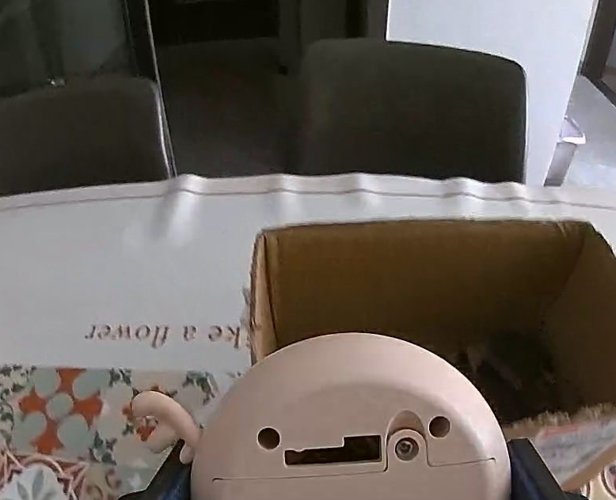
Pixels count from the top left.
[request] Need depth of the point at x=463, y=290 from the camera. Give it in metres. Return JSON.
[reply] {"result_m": 0.34}
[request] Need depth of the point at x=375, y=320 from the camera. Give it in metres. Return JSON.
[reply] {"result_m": 0.36}
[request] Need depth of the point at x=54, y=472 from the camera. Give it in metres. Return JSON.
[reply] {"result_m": 0.33}
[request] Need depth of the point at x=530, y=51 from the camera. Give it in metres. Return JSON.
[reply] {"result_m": 1.27}
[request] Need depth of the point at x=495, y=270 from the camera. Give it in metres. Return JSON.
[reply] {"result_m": 0.33}
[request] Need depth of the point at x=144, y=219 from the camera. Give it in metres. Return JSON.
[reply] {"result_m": 0.58}
